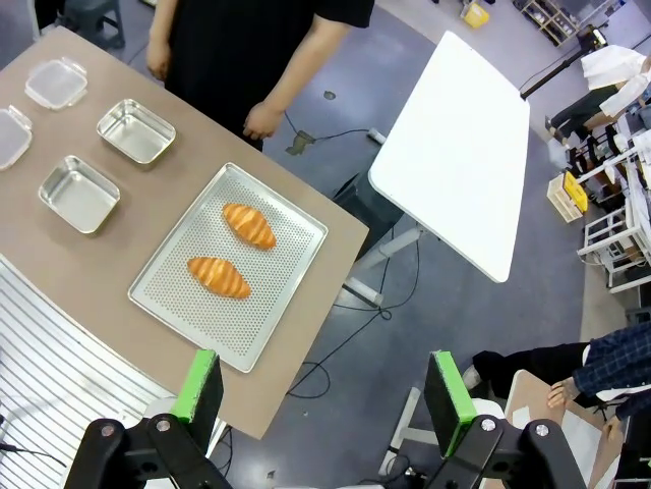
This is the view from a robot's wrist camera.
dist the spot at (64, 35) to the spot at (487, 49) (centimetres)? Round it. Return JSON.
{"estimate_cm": 422}
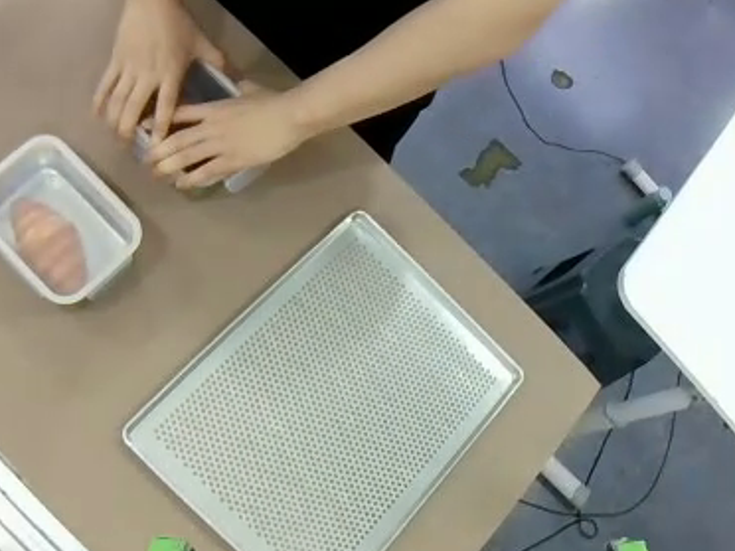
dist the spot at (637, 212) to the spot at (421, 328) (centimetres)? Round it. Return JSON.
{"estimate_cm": 148}
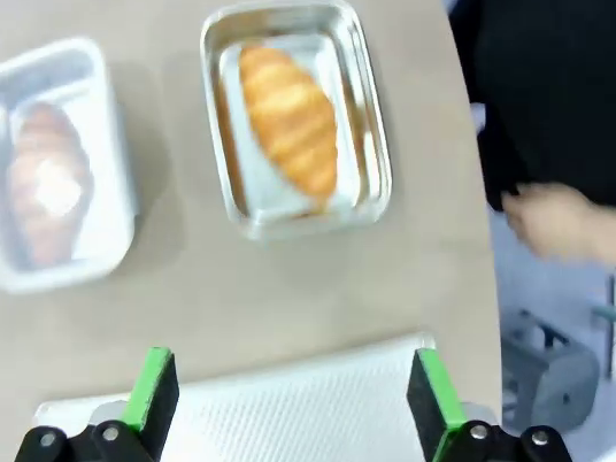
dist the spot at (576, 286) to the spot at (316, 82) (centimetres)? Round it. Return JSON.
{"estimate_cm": 156}
